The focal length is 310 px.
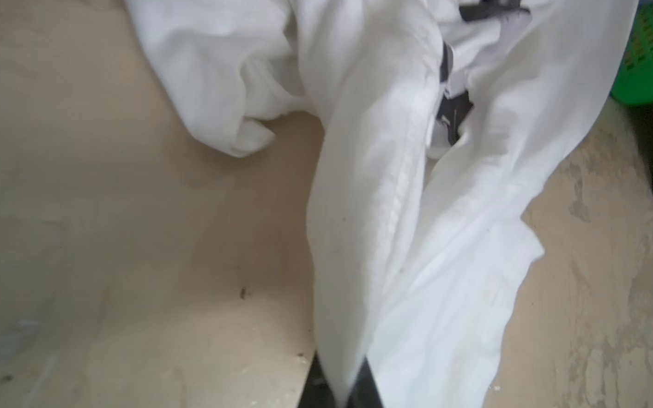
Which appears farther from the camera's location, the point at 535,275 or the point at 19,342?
the point at 535,275

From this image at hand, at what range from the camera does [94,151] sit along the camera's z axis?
16.7 centimetres

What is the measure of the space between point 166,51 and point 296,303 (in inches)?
6.00

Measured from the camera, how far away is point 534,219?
27.5 cm

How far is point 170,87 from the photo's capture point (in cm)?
16.8

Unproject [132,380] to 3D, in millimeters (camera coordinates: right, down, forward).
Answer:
(-93, 79, 162)

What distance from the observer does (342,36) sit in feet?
0.499

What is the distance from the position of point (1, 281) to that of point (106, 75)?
0.105 m

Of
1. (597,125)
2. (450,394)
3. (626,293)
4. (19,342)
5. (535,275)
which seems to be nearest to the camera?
(19,342)

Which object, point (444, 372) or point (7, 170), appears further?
point (444, 372)

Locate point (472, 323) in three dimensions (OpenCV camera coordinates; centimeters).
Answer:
(10.6, 8.0, 22.8)

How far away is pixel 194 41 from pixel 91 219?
102mm

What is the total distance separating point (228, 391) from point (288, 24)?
0.198m

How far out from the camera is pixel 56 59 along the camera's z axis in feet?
0.542

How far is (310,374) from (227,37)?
16.4 centimetres

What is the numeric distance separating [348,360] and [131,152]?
0.157 metres

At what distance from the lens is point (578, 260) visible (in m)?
0.290

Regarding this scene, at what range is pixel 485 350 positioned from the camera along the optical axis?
9.00 inches

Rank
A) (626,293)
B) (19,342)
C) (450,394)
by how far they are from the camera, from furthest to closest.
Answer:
(626,293) → (450,394) → (19,342)

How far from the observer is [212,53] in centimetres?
16.6

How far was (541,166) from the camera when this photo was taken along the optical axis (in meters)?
0.231

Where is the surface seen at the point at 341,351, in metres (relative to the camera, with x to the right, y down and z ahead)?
(0.004, 0.035, 0.084)
